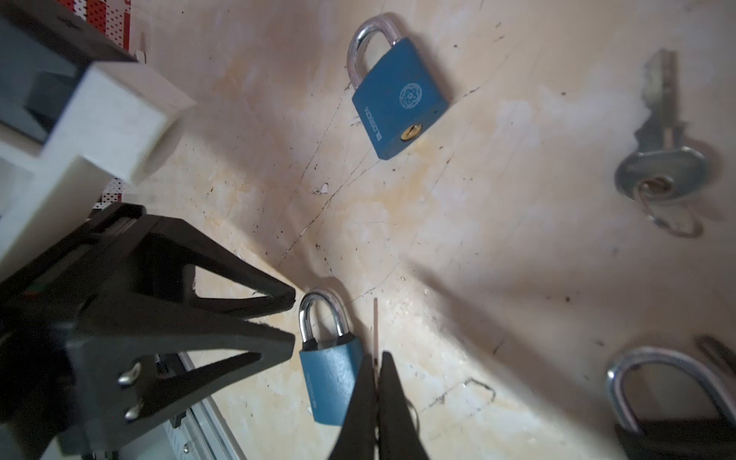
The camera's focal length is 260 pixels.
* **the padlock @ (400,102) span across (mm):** 36
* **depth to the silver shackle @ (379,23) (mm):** 130
